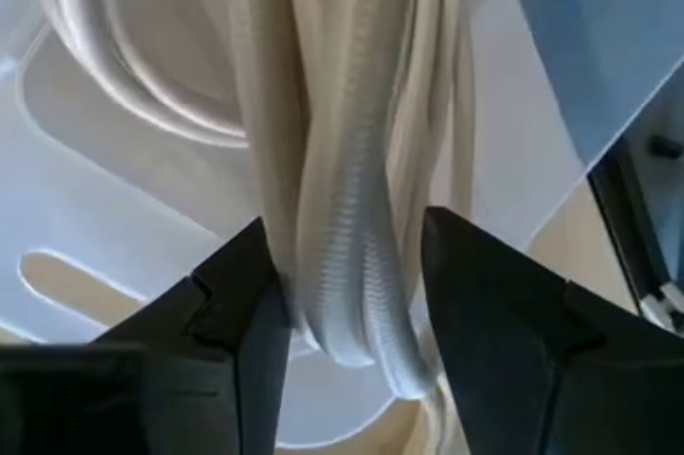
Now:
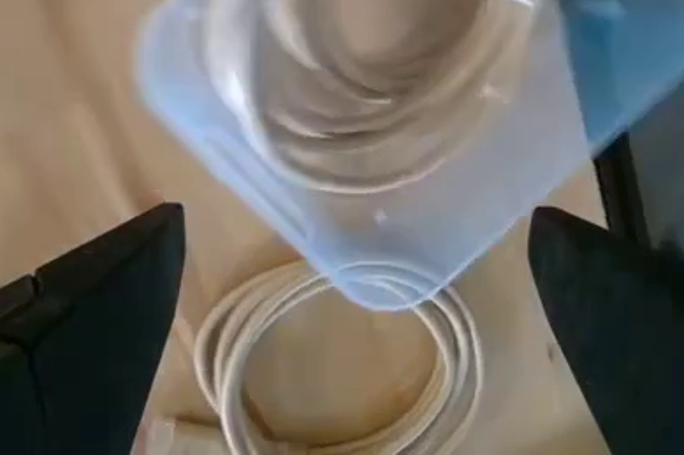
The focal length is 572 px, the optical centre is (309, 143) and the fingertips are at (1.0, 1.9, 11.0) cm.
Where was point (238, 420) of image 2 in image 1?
out of view
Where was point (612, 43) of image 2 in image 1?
[584, 2]
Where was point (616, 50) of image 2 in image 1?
[591, 17]
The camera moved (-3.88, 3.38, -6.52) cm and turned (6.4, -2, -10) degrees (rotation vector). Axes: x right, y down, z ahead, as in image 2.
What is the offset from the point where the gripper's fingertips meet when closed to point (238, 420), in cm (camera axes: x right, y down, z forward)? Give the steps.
Match in image 1: out of view, so can't triangulate
Depth by eye ≈ 29.5 cm
Right of the camera = (x - centre x) · depth / focal length = (238 - 309) · 29.5 / 572 = -3.7 cm
Down from the camera = (y - centre y) · depth / focal length = (420 - 143) · 29.5 / 572 = 14.3 cm
From the fingertips = (right, down, depth) - fingertips = (-3.7, 14.3, 29.5) - (1.0, 1.9, 11.0) = (-4.7, 12.4, 18.5) cm
Would the fingertips close on that exact spot? no
